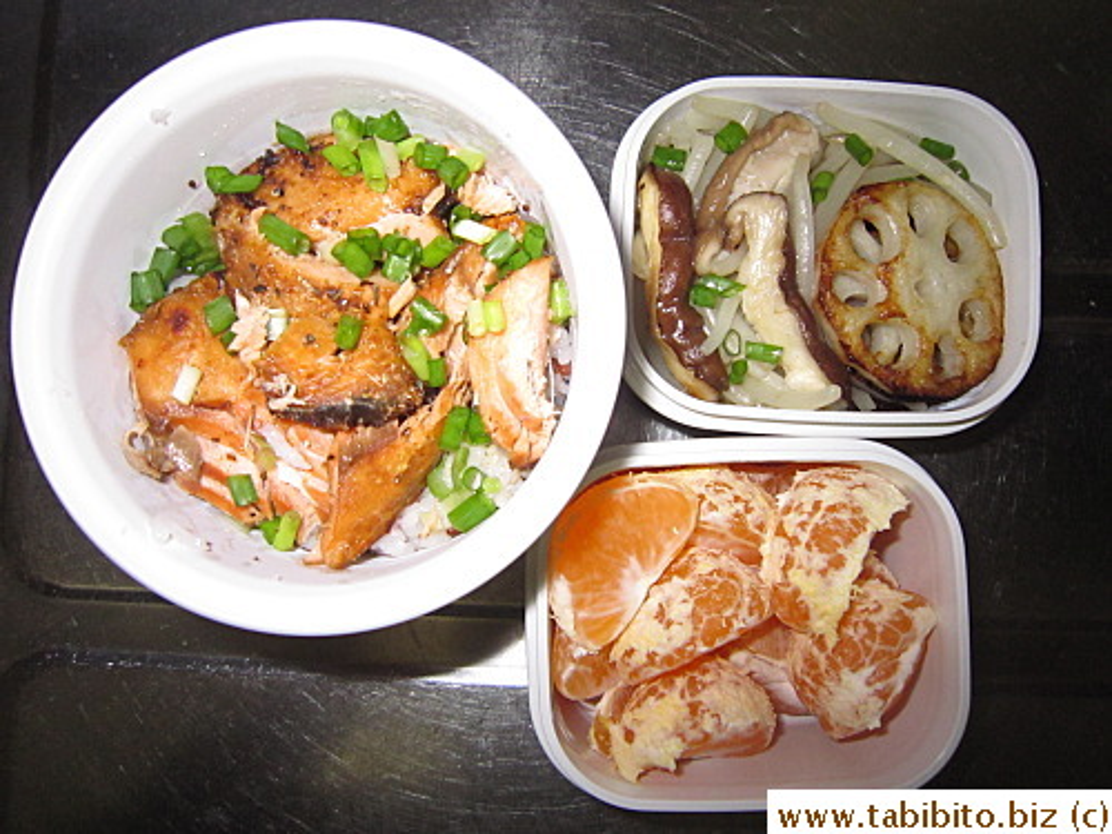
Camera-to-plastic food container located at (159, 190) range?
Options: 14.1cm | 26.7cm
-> 26.7cm
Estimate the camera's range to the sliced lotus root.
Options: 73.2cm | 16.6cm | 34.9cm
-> 34.9cm
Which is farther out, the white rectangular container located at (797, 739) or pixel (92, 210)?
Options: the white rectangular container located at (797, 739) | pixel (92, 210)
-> the white rectangular container located at (797, 739)
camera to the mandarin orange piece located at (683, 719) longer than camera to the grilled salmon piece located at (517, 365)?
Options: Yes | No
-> Yes
